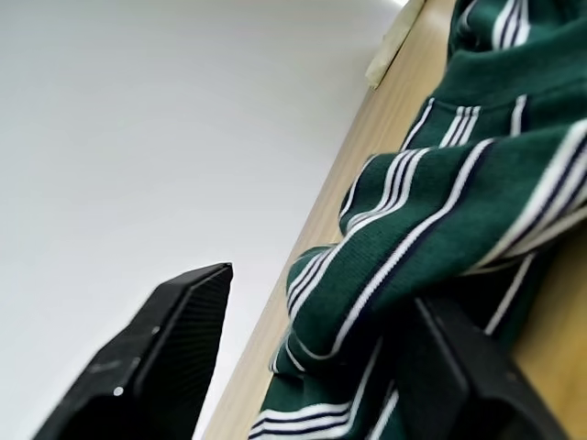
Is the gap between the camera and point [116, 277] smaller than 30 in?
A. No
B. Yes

B

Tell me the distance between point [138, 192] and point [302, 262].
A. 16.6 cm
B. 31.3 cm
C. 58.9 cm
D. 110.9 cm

C

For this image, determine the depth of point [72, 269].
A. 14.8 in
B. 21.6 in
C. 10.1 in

B

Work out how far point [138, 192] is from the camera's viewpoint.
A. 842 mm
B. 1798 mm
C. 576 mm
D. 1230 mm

C

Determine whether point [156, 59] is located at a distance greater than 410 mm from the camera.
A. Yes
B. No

A

